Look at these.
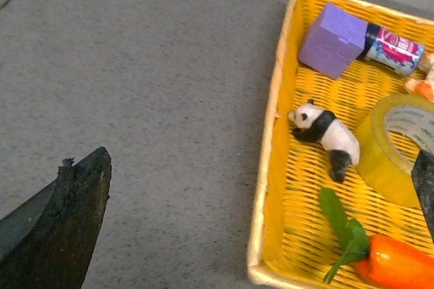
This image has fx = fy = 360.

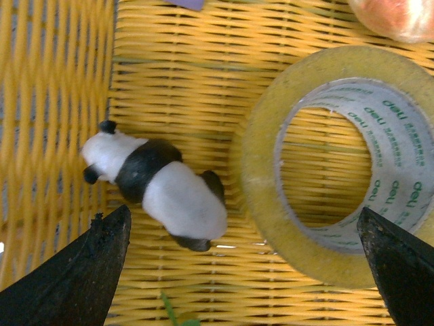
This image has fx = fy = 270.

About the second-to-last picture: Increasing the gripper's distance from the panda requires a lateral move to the left.
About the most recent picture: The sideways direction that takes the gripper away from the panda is right.
